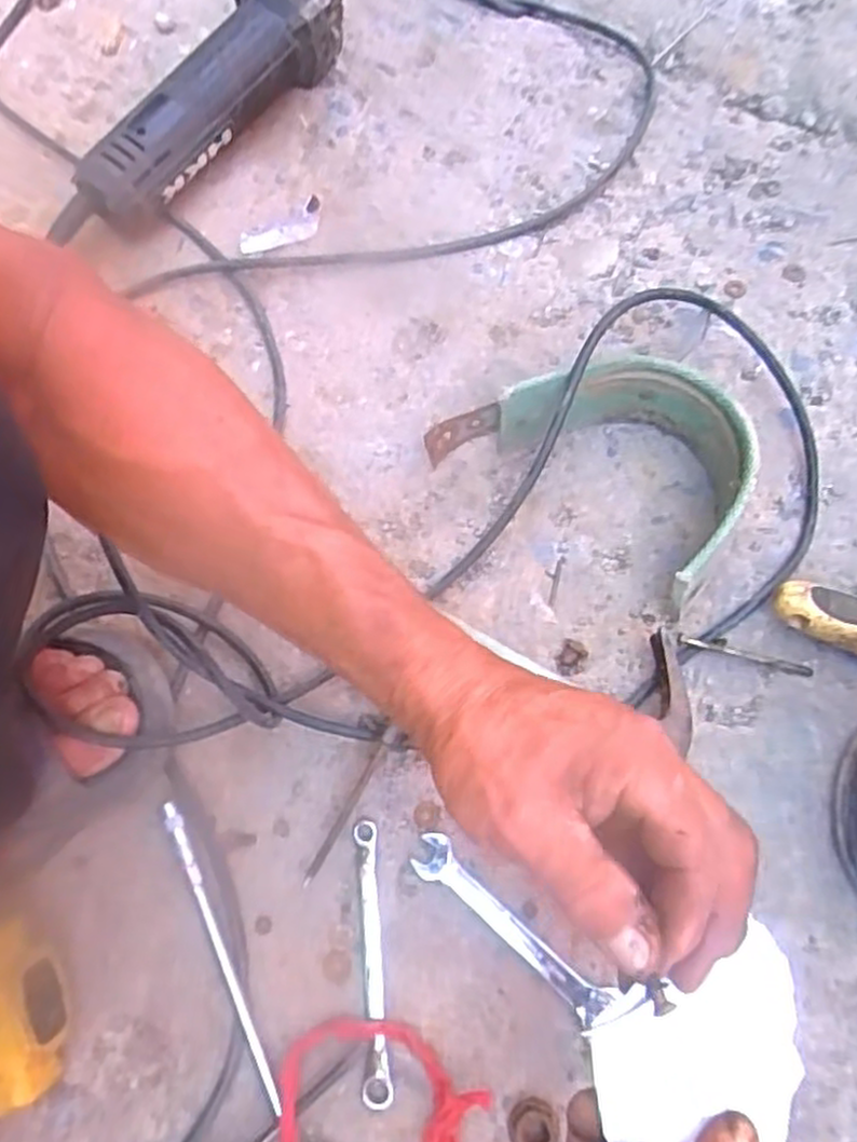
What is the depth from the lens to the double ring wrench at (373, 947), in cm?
43.1
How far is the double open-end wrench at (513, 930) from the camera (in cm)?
43.6
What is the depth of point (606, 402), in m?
0.458
